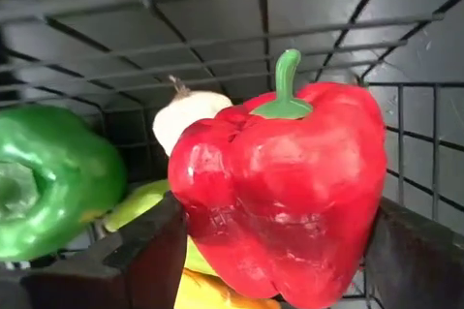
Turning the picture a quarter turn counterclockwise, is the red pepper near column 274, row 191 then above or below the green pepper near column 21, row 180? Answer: above
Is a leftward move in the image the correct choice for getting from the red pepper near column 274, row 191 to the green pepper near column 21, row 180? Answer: yes
